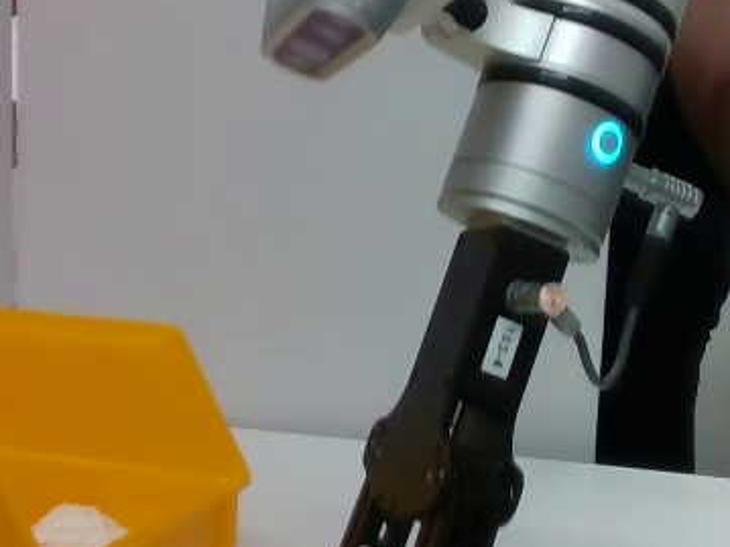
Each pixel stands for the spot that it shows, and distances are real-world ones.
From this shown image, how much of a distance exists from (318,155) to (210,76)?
0.089 meters

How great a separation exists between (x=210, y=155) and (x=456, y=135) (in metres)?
0.166

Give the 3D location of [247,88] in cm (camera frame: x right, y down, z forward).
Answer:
(-7.7, -12.2, 82.3)

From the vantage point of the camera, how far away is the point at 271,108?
0.821 metres

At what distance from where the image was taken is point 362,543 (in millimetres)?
414

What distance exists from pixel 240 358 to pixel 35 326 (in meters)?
0.314

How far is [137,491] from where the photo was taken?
20.30 inches

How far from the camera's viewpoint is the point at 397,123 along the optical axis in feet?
2.637

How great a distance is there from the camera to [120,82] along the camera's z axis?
0.841m

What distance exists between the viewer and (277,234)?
82.9 cm

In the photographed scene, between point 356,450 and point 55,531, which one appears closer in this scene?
point 55,531

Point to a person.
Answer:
(710, 202)

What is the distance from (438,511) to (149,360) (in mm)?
170

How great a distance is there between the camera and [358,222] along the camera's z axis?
0.816 metres

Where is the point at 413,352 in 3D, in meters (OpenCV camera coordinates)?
(0.032, 0.053, 0.817)

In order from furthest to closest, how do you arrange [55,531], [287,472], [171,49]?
[171,49] > [287,472] > [55,531]

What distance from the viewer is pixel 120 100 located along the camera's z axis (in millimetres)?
842
